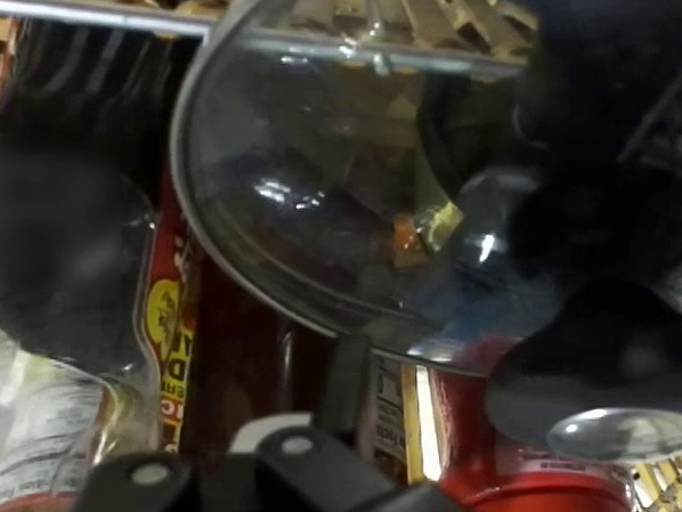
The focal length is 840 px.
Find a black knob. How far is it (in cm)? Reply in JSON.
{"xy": [625, 363], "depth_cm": 14.9}
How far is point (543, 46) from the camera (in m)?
0.152
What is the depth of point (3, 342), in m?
0.180
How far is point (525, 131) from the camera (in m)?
0.168
